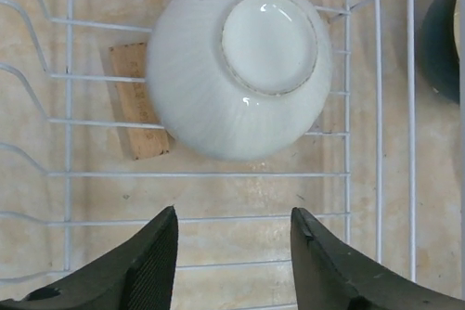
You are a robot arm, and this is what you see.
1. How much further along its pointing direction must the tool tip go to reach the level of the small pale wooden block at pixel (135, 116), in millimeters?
approximately 112 mm
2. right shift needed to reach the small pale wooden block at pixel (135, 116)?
no
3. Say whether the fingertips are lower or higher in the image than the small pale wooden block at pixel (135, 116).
lower
